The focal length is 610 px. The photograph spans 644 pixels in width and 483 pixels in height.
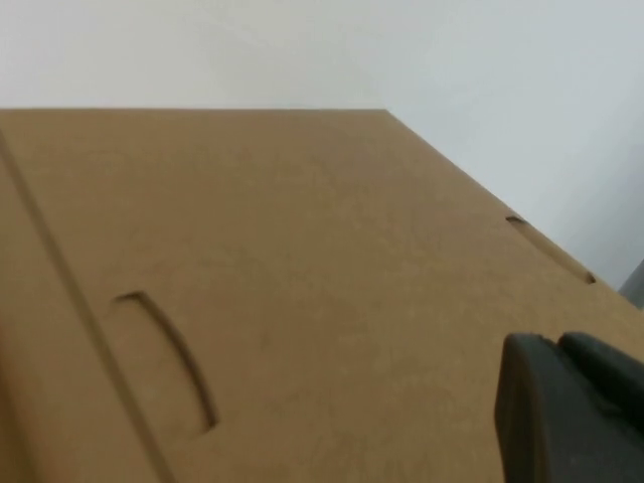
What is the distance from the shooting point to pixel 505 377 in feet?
0.38

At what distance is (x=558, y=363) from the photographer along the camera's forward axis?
101mm

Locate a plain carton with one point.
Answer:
(303,283)

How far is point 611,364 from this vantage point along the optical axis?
0.329 ft

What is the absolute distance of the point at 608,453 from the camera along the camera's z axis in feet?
0.25

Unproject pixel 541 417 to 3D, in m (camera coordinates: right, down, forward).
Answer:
(0.030, 0.024, 0.085)

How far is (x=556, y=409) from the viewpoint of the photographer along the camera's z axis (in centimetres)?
8.7

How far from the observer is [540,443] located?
3.17 inches

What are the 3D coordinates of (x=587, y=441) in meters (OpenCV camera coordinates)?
(0.033, 0.025, 0.079)

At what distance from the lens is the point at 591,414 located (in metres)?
0.09

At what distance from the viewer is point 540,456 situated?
0.254ft
